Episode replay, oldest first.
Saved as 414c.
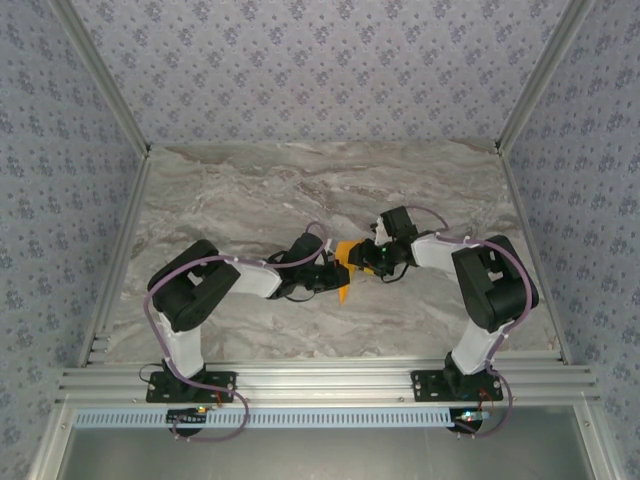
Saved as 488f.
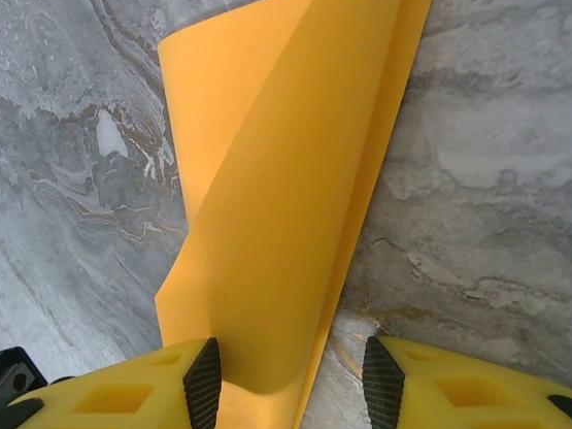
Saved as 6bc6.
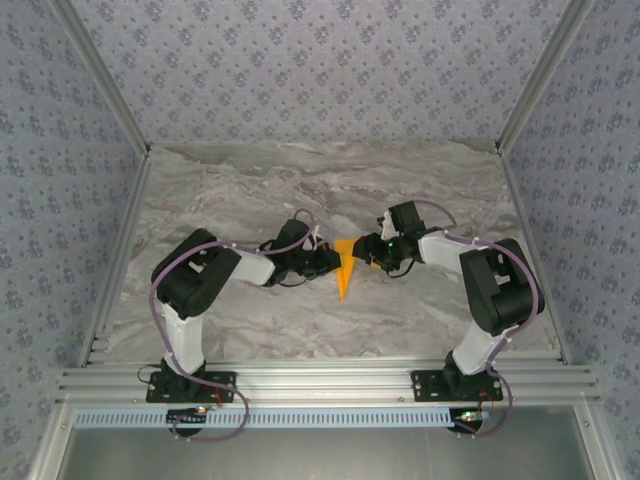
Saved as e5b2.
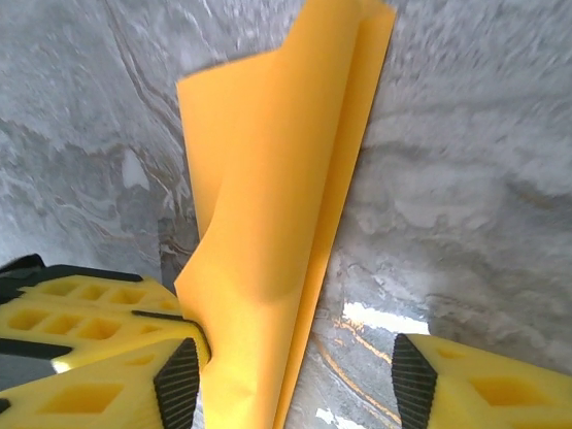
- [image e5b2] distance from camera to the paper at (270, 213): 98 mm
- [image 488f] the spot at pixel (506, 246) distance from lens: 68 mm
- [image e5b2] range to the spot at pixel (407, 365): 86 mm
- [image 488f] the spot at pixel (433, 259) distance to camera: 78 mm
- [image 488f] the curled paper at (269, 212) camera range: 90 mm
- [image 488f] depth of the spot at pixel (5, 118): 219 mm
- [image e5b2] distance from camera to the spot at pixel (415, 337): 86 mm
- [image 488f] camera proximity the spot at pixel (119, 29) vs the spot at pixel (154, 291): The spot at pixel (119, 29)
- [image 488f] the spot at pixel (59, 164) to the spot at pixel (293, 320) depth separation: 90 mm
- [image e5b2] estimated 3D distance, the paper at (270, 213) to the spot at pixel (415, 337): 43 mm
